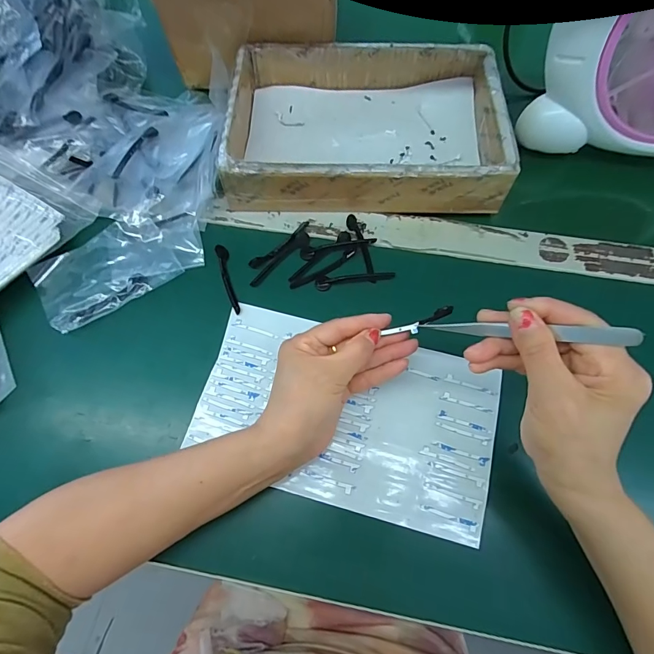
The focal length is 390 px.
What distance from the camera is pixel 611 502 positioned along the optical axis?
0.220 m

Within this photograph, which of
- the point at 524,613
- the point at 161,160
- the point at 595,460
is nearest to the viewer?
the point at 595,460

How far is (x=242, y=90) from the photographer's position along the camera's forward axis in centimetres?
41.5

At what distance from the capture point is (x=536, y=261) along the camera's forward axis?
1.228 ft

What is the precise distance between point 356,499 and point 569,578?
0.166 meters

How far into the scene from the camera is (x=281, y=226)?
393 millimetres

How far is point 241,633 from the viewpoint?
1.263ft

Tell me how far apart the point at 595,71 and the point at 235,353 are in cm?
40.8

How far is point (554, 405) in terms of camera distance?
21.5cm

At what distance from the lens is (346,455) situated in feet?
1.030

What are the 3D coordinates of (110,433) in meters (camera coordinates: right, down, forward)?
(-0.180, 0.088, 0.324)

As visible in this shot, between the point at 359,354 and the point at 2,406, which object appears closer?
the point at 359,354

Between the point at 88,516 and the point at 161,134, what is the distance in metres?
0.366

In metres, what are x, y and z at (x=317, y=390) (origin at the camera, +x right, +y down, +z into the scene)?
(-0.006, 0.042, 0.261)

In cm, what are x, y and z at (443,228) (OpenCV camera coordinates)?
(11.6, -9.8, 38.8)

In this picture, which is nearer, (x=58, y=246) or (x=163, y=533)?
(x=163, y=533)

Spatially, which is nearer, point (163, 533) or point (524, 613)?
point (163, 533)

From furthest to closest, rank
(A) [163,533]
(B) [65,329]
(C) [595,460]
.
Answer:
(B) [65,329], (A) [163,533], (C) [595,460]

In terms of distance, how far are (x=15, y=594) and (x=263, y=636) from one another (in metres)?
0.255

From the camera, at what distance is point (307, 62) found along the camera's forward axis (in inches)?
16.86

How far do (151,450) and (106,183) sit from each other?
0.903 ft

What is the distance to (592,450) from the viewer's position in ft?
0.685

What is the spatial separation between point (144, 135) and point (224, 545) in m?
0.401
